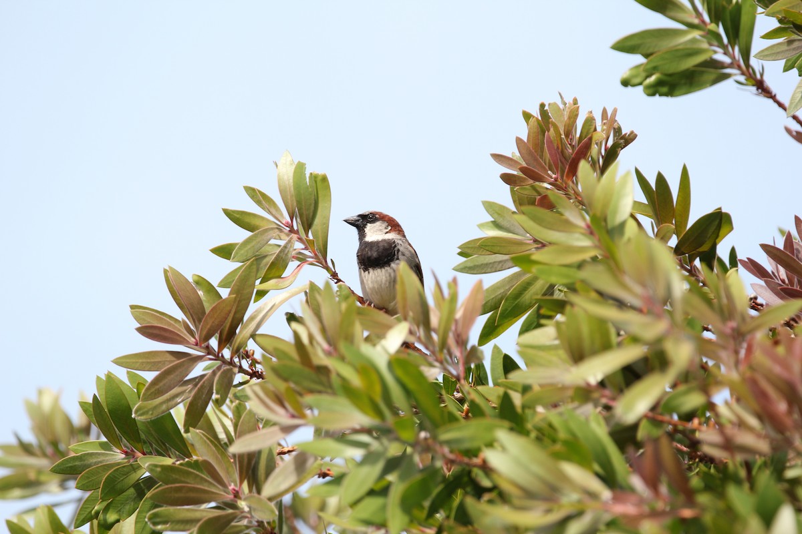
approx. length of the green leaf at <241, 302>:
6.9 centimetres
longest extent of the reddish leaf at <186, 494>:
5.5 centimetres
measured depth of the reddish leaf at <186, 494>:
70.4 centimetres
